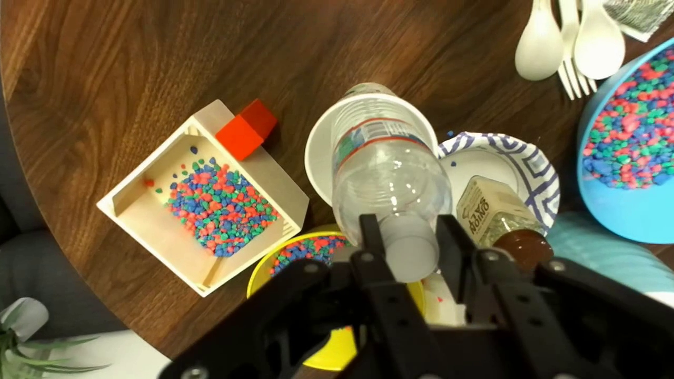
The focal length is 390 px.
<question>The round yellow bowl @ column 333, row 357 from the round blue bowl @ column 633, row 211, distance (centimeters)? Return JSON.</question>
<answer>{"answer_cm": 33.3}</answer>
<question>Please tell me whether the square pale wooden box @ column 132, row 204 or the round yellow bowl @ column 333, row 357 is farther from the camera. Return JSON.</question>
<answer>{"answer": "round yellow bowl"}</answer>
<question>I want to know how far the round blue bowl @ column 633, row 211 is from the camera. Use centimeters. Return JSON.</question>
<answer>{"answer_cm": 35.6}</answer>
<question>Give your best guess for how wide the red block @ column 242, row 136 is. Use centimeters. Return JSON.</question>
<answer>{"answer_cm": 2.9}</answer>
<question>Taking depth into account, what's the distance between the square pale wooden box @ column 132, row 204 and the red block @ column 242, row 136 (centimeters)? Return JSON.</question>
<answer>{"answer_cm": 14.7}</answer>
